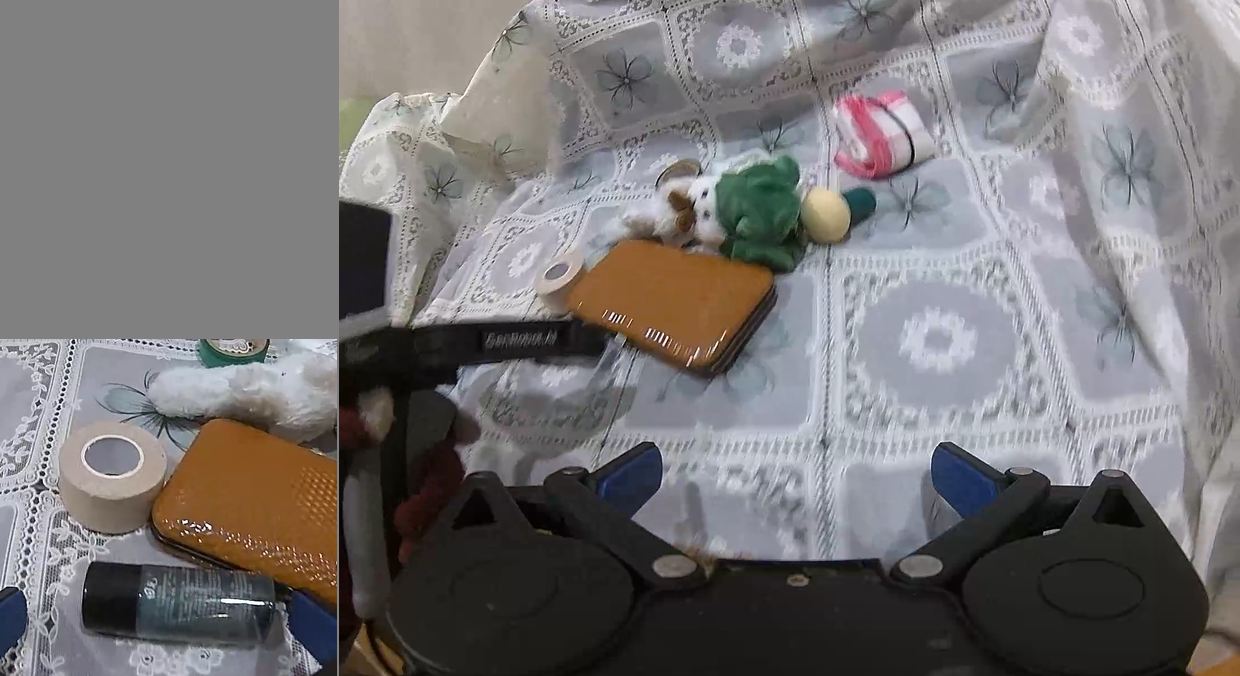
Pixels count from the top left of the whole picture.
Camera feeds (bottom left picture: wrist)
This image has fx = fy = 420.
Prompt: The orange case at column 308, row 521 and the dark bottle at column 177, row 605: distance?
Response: About 7.1 centimetres.

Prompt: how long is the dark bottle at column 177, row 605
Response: About 6.7 centimetres.

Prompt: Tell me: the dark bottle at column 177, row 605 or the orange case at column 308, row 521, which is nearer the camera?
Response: The dark bottle.

